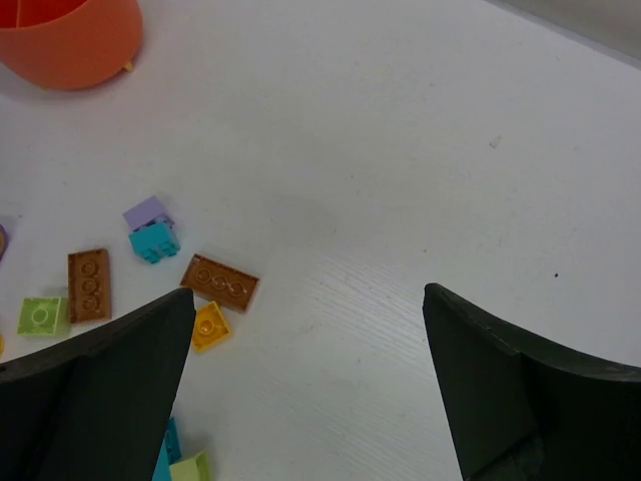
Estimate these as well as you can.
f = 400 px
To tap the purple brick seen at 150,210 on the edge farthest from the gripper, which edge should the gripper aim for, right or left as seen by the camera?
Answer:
Left.
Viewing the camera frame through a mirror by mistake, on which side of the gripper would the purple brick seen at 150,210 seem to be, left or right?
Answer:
Right.
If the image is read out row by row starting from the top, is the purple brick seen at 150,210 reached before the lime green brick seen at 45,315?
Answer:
Yes.
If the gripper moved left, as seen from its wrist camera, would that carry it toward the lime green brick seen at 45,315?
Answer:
Yes.
